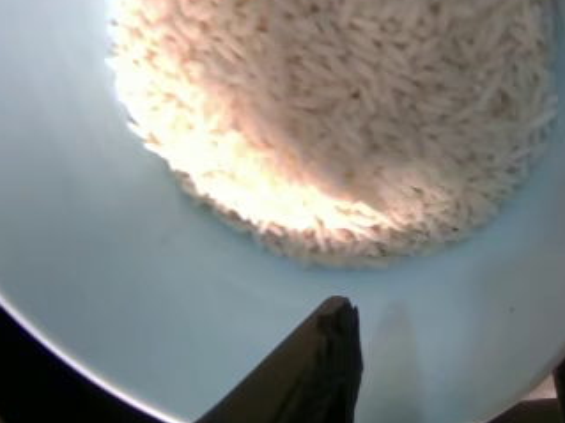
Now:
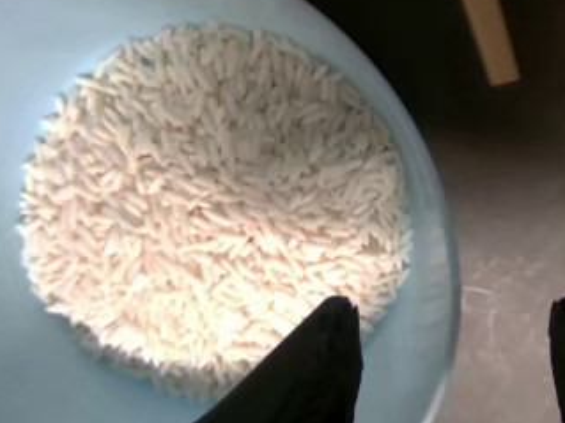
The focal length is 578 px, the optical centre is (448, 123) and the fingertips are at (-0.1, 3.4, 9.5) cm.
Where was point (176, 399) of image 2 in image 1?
[276, 257]
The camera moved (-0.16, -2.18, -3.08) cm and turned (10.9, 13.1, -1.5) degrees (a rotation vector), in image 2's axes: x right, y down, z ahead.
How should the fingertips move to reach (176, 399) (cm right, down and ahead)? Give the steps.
Match in image 1: (276, 257)
Lens distortion: small
With the camera's turn undone = (276, 257) rotated by (-10.9, -13.1, 1.5) degrees = (94, 395)
Parallax in x = 94 - 176 = -82 px
Pixels from centre = 94 - 448 = -354 px
Depth = (focal length × move right - pixels from centre × move ahead) / parallax = (578 × (-0.16) - (-354) × (-3.08)) / (-82) = (-92.48 - 1090.32) / (-82) = -1182.8 / (-82) = 14.4 cm
Right of the camera ≈ -6.9 cm
Down from the camera ≈ 7.0 cm
Offset = (right, down, depth) - fingertips = (-6.9, 7.0, 14.4) - (-0.1, 3.4, 9.5) = (-6.8, 3.6, 4.9) cm
Between the fingers? no
